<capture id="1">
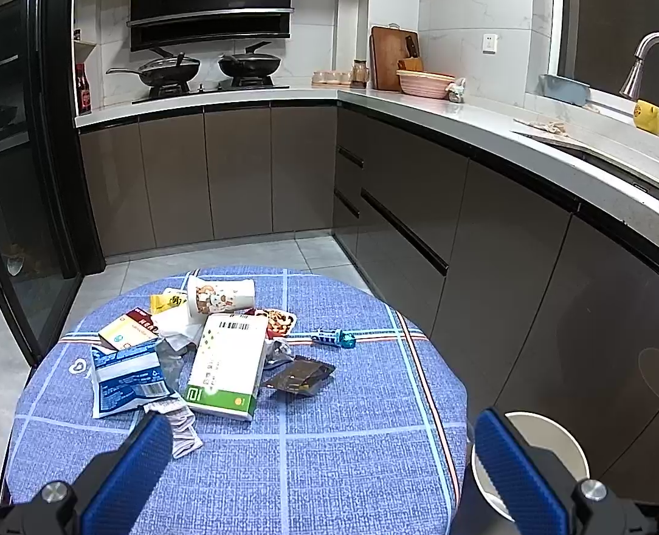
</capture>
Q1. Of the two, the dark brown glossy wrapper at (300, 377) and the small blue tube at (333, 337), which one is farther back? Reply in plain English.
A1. The small blue tube is farther.

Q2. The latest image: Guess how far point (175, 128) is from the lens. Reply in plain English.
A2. Around 151 centimetres.

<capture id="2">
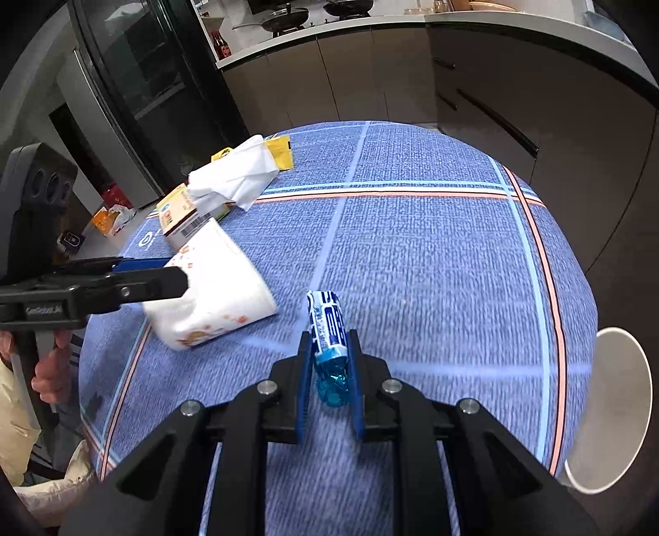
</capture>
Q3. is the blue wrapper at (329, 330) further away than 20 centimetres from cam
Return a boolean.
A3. false

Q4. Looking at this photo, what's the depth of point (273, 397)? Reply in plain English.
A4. Close to 7 centimetres.

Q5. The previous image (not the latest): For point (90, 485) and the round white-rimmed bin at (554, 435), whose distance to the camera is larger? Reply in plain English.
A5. The round white-rimmed bin at (554, 435), I'd say.

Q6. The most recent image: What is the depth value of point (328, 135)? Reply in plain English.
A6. 31 centimetres from the camera.

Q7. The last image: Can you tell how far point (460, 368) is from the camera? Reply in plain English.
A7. Looks like 12 centimetres.

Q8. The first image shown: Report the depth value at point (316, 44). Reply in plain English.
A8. 193 centimetres from the camera.

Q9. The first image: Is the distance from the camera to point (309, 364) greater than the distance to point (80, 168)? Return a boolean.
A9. false

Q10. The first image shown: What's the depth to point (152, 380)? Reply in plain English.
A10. Somewhere near 35 centimetres.

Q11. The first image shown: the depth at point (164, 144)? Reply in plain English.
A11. 153 centimetres.

